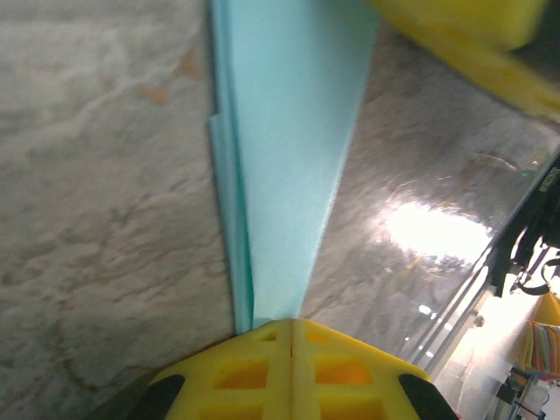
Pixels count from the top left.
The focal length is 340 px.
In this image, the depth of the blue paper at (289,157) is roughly 7.4 centimetres.
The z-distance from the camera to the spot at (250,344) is 7.6 centimetres.
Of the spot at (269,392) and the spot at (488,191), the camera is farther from the spot at (488,191).
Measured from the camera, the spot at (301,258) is 8.8 centimetres away.
